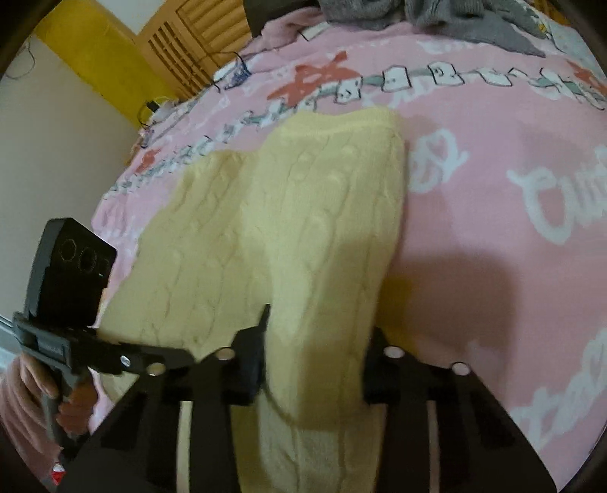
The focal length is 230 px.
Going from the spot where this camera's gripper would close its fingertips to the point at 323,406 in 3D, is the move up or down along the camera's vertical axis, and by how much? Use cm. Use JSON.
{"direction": "down", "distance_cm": 2.2}

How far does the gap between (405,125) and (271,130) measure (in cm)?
17.7

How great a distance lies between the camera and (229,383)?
0.063 metres

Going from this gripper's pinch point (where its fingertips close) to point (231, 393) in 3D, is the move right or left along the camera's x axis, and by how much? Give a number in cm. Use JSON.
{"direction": "left", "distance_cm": 2.4}

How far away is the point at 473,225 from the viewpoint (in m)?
0.116

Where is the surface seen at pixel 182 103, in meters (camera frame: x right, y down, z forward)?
(-0.504, -0.616, 0.721)

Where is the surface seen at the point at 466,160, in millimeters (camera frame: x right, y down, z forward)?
(122, -69, 134)

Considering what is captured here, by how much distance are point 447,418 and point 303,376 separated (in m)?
0.053

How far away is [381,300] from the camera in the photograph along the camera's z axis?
13.2 centimetres

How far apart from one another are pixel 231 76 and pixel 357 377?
76.6 centimetres

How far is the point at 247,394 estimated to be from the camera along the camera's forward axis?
0.061 metres

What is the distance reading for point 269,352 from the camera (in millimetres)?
87

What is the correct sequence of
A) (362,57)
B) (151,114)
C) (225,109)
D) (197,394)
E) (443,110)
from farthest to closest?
(151,114) > (225,109) > (362,57) > (443,110) > (197,394)

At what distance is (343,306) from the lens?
0.091 meters

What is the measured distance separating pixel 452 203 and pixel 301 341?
12.7 cm

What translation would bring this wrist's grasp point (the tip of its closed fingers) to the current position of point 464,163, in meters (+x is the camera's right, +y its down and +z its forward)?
(0.118, -0.103, 0.004)

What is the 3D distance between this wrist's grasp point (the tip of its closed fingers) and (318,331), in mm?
45

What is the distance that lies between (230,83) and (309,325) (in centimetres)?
69.9

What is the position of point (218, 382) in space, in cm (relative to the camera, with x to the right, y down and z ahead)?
(-2.6, 3.9, 5.9)

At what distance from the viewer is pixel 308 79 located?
311mm

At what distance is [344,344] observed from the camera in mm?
83

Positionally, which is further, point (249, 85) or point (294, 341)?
point (249, 85)

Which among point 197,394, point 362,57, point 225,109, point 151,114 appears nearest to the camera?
point 197,394

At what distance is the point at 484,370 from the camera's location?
3.38 inches

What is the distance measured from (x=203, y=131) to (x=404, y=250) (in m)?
0.483

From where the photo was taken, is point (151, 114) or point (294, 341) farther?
point (151, 114)

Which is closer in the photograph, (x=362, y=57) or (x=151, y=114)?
(x=362, y=57)
